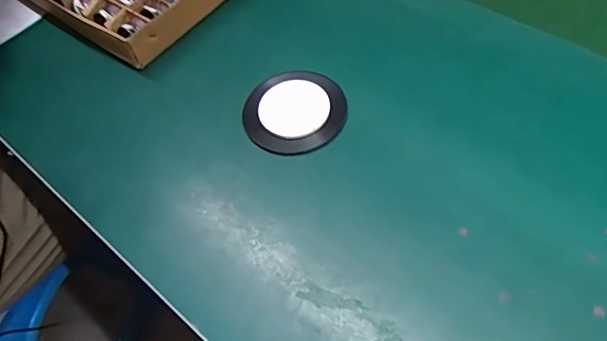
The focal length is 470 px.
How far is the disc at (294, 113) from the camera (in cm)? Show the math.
Edges: (242, 113), (347, 113)
True size ≈ 10.3 cm
Size in the image = 347 - 242 = 105 px
Depth = focal length × true size / size in the image = 470 × 10.3 / 105 = 46.1 cm
